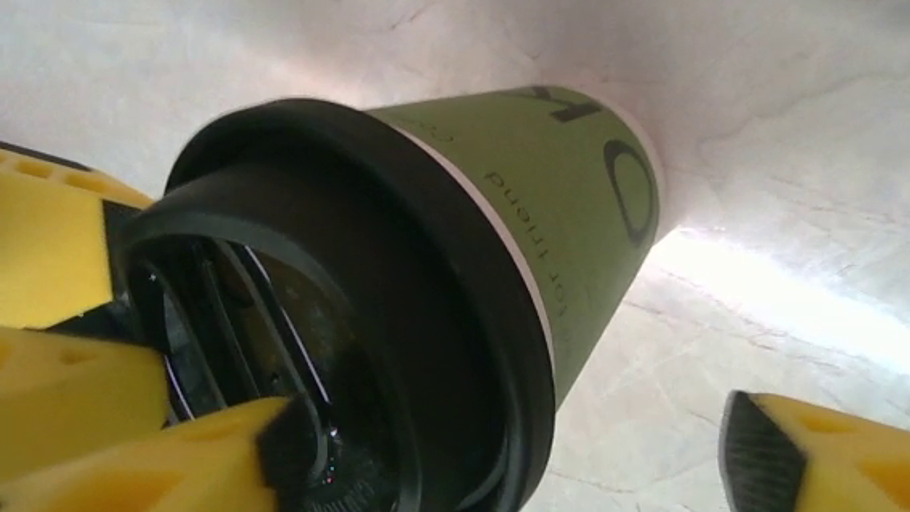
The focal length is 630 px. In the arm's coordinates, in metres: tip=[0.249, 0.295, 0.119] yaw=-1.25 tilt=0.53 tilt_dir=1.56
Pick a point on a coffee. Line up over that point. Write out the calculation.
Coffee: at (546, 188)
Going straight down, the gripper lands at: (516, 427)
Offset right in the picture ~ -0.010 m (measured parallel to the ground, though from here the point appears right of the landing spot)
Offset up in the picture ~ 0.028 m
Picture right, in the arm's axes = (cos(yaw), sin(yaw)) = (cos(-1.25), sin(-1.25)) = (0.315, -0.949)
Picture up, in the arm's axes = (-sin(yaw), cos(yaw)) = (0.949, 0.315)
Move = offset right * picture right + offset up * picture up = -0.010 * (0.315, -0.949) + 0.028 * (0.949, 0.315) = (0.023, 0.018) m
Target = tip + move = (0.249, 0.295) + (0.023, 0.018) = (0.272, 0.313) m
Distance to move = sqrt(0.023**2 + 0.018**2) = 0.029 m
Lined up before the move (within 0.02 m)? 0.029 >= 0.02, so no
